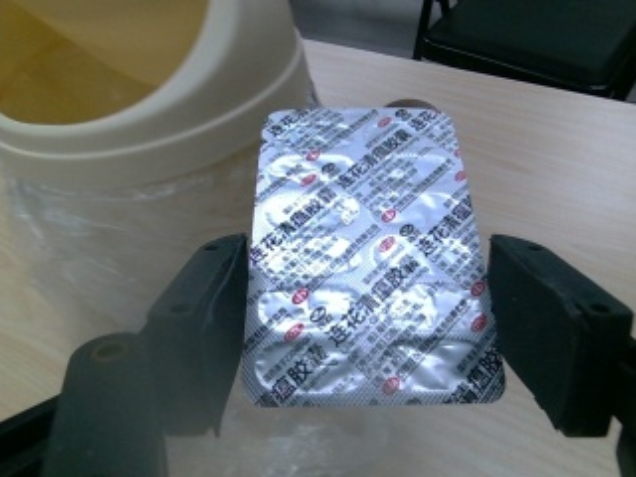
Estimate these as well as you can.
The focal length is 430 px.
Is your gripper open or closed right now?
Your gripper is partly open, with its fingers on either side of a silver foil pack.
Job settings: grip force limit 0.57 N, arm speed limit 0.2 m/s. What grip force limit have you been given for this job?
0.57 N
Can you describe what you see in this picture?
A silver foil blister pack with Chinese printing sits between two dark gripper fingers above a light wooden table, beside a clear container with a cream rim, with a black chair in the background.
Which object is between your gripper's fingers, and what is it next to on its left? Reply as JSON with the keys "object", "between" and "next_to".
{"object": "silver foil blister pack", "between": "gripper fingers", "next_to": "clear container with a cream rim"}
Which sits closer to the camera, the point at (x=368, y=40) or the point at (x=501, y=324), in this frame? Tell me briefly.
Looks like the point at (x=501, y=324).
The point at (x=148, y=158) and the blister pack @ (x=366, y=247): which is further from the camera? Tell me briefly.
Probably the point at (x=148, y=158).
